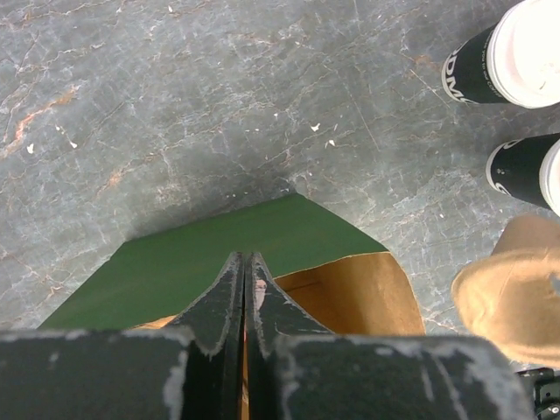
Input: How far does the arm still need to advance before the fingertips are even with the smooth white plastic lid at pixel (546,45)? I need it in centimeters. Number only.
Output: 21.5
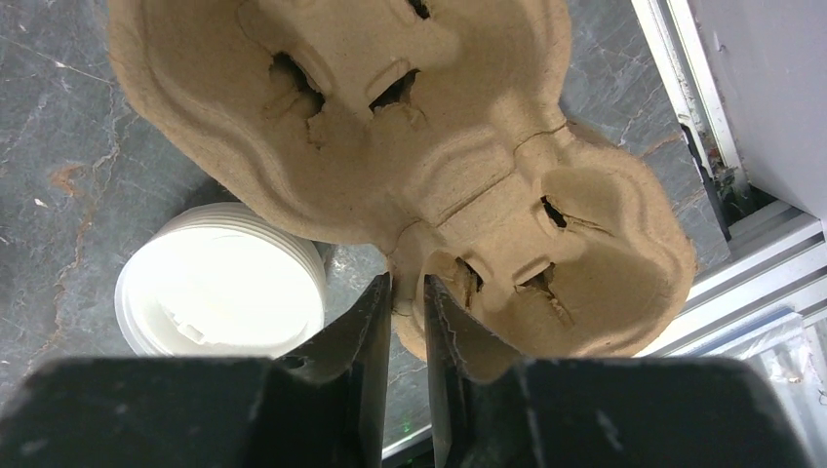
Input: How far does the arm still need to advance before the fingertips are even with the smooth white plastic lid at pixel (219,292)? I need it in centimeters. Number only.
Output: 2.3
